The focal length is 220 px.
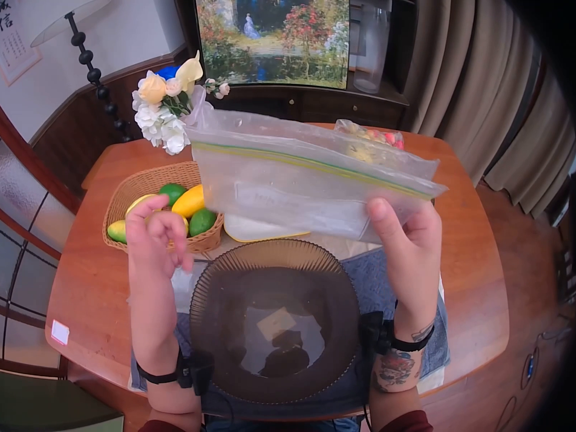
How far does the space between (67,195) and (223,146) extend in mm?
1409

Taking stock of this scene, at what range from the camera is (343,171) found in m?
0.138

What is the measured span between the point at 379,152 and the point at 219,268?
308mm

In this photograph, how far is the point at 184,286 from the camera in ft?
1.221

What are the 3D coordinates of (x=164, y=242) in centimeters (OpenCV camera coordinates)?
(-12.8, 2.7, 20.5)

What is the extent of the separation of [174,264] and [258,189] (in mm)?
130

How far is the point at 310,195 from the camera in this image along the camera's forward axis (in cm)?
16.1

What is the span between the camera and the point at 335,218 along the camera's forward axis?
0.183m

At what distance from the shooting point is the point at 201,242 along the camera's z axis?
36.1 centimetres

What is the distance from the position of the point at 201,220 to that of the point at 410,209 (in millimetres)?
357

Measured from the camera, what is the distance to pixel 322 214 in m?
0.180

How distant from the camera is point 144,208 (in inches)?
6.88

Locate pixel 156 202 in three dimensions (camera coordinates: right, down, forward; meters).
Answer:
(-0.122, -0.014, 0.181)

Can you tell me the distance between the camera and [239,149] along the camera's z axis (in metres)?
0.137

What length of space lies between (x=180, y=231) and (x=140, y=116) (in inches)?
13.24

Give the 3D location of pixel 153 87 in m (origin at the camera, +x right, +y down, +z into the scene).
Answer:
(-0.230, -0.238, 0.295)

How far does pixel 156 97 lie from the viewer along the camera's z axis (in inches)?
12.28
